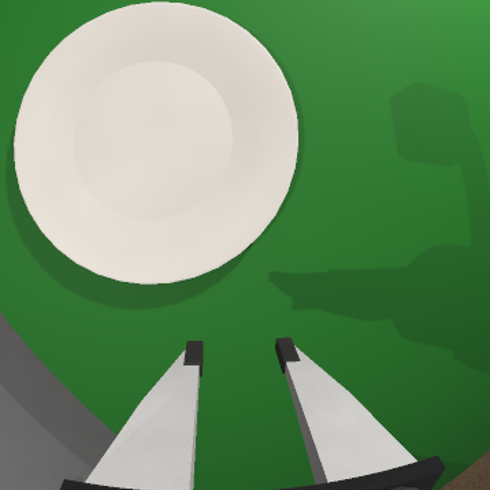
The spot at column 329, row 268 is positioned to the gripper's right.
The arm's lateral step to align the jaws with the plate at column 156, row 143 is 5.9 cm to the left.
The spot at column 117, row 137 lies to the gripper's left.
